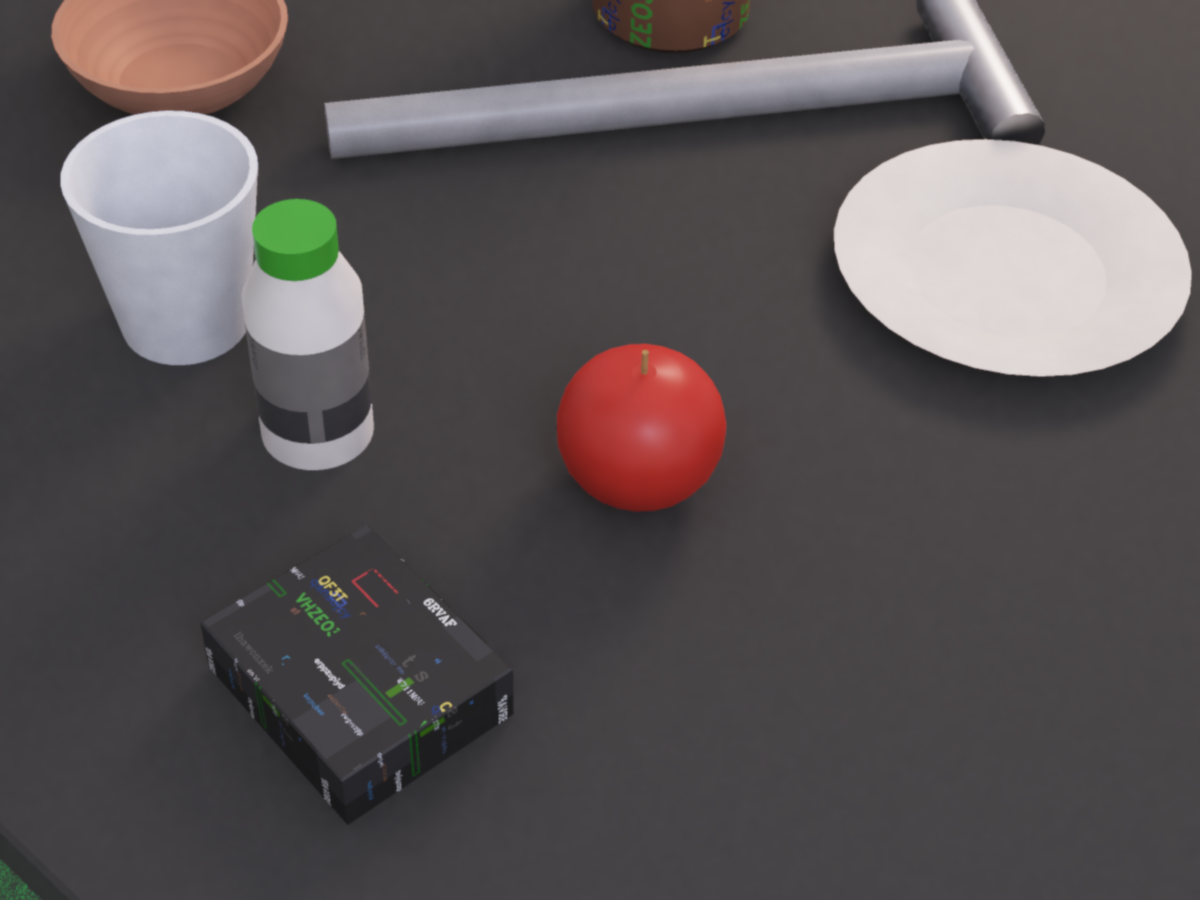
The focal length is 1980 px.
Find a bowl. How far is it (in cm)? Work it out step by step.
Position in the image: (169, 50)
Edges: (60, 57), (275, 57)
Apparent size = 275 − 60 = 215 px
Actual size ≈ 9.6 cm
Depth = focal length × actual size / apparent size = 1980 × 9.6 / 215 = 88.4 cm
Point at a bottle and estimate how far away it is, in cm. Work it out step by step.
Position in the image: (306, 339)
Edges: (247, 340), (365, 328)
Apparent size = √((365 − 247)² + (340 − 328)²) = 119 px
Actual size ≈ 4.4 cm
Depth = focal length × actual size / apparent size = 1980 × 4.4 / 119 = 73.2 cm
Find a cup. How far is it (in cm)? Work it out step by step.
Position in the image: (178, 267)
Edges: (134, 115), (232, 346)
Apparent size = √((232 − 134)² + (346 − 115)²) = 251 px
Actual size ≈ 10.0 cm
Depth = focal length × actual size / apparent size = 1980 × 10.0 / 251 = 78.9 cm
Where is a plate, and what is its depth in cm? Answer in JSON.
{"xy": [1012, 257], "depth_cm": 86.1}
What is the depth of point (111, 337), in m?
0.82
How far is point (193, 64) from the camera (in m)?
0.94
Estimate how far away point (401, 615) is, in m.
0.69
